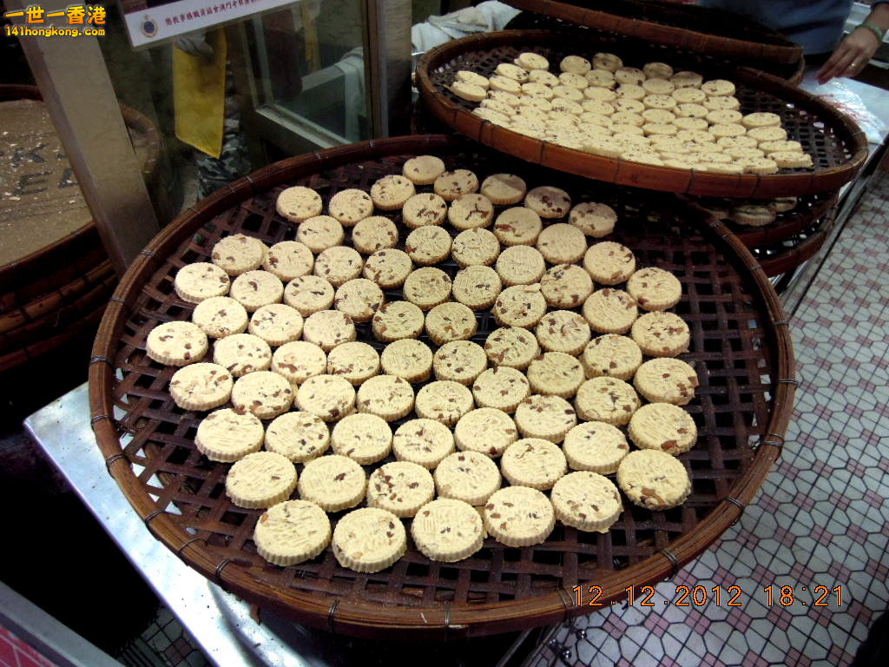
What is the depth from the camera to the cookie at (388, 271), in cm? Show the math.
Edge pixels: (363, 268), (413, 268)
True span parallel to the image plane ≈ 6.0 cm
Span in pixels = 413 - 363 = 50 px
Focal length ≈ 620 px
Distance = focal length * true span / span in pixels = 620 * 6.0 / 50 = 74.4 cm
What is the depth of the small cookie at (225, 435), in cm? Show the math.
Edge pixels: (195, 435), (264, 435)
True span parallel to the image plane ≈ 6.5 cm
Span in pixels = 264 - 195 = 69 px
Distance = focal length * true span / span in pixels = 620 * 6.5 / 69 = 58.4 cm
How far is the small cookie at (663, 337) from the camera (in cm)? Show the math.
Edge pixels: (629, 335), (690, 335)
True span parallel to the image plane ≈ 5.7 cm
Span in pixels = 690 - 629 = 61 px
Distance = focal length * true span / span in pixels = 620 * 5.7 / 61 = 57.9 cm
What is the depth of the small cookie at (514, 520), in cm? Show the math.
Edge pixels: (483, 516), (555, 516)
True span parallel to the image plane ≈ 5.6 cm
Span in pixels = 555 - 483 = 72 px
Distance = focal length * true span / span in pixels = 620 * 5.6 / 72 = 48.2 cm
